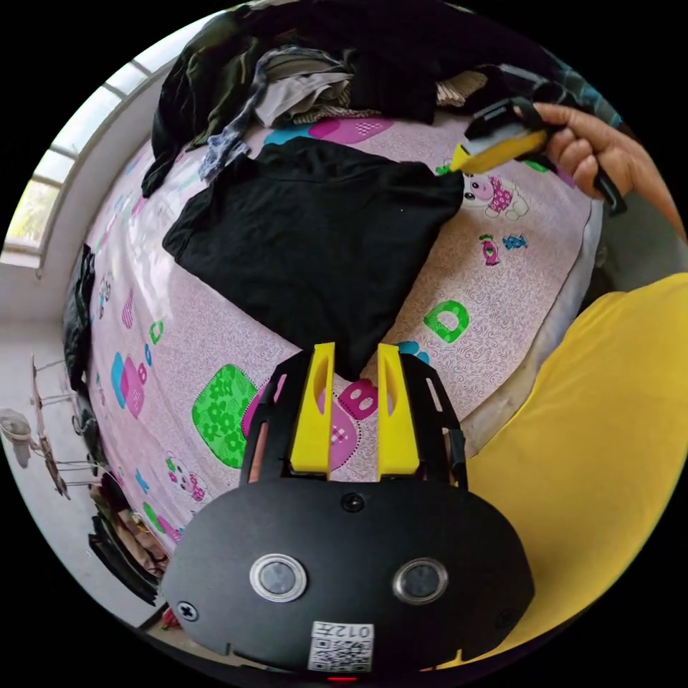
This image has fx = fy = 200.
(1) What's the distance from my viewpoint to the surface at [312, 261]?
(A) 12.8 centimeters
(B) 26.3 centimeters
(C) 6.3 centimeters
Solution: B
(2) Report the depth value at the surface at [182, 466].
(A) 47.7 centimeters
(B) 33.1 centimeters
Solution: B
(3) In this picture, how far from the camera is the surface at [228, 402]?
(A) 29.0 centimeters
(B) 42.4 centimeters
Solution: A
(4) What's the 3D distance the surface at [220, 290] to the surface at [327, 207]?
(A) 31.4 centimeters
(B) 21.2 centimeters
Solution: B
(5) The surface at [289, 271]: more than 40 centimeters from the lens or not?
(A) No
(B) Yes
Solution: A
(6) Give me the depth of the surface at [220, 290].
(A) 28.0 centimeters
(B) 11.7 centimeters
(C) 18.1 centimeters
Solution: A
